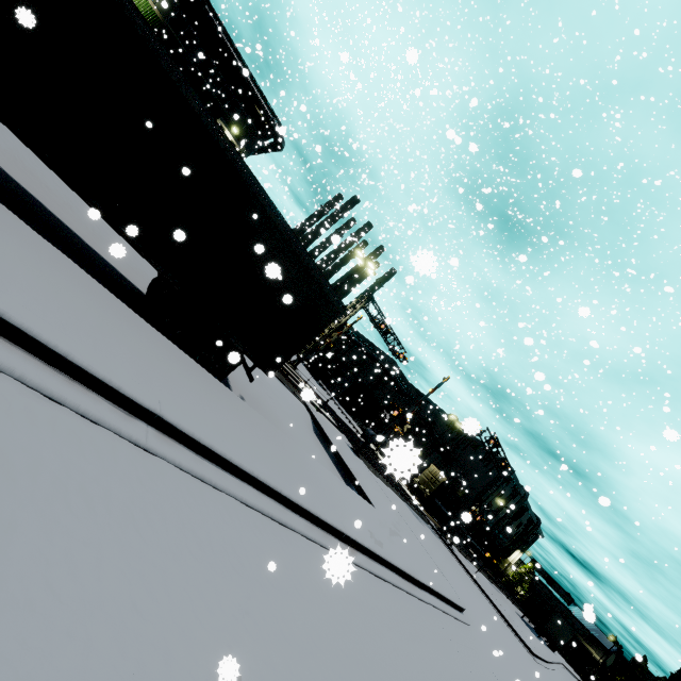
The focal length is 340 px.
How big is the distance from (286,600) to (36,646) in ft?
9.71

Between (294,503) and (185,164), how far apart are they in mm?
6778

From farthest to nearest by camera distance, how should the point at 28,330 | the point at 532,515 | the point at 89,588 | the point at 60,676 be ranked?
the point at 532,515
the point at 28,330
the point at 89,588
the point at 60,676

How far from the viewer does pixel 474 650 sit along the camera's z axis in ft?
34.5

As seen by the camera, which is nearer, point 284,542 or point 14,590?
point 14,590

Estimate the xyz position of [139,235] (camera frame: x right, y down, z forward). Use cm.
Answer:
(-399, -208, 677)

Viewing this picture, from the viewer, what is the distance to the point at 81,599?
7.50 ft

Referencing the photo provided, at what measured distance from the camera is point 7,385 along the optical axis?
306cm

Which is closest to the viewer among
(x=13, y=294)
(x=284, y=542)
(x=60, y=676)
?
(x=60, y=676)

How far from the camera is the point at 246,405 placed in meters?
8.03

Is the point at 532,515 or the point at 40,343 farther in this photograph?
the point at 532,515

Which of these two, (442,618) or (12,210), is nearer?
(12,210)

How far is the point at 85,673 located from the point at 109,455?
1.88m

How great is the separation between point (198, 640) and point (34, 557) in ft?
4.77

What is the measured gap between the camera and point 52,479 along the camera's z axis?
2752 mm

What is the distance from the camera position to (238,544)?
4.26m

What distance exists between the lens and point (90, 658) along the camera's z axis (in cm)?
209

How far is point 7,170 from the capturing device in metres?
7.71

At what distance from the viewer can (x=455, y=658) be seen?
8383mm

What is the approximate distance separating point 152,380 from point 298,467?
13.8 ft

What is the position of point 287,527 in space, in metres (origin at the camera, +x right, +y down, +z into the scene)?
(-0.89, 3.15, 5.74)

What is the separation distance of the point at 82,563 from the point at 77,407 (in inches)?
64.2

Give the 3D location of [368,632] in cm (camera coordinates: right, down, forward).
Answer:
(45, 470, 548)
